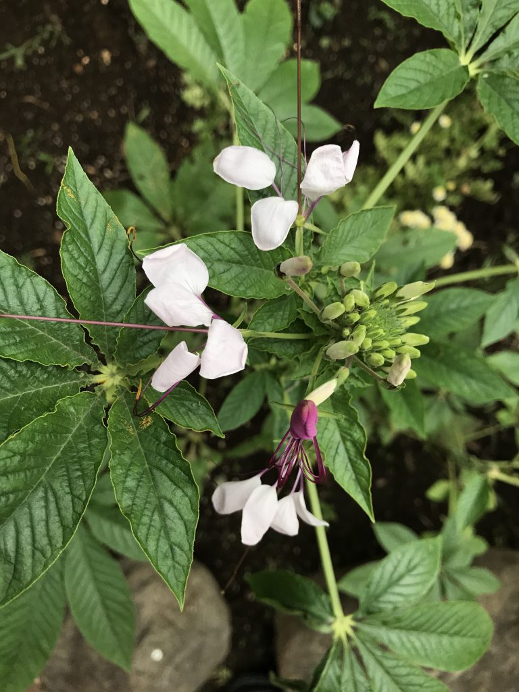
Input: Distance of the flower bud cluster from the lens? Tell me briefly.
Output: Roughly 258 millimeters.
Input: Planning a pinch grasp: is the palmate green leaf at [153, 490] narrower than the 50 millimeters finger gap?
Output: Yes.
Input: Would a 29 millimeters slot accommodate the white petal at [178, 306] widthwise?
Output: Yes.
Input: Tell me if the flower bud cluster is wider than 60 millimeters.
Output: No.
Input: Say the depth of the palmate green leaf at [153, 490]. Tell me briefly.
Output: I'd say 246 millimeters.
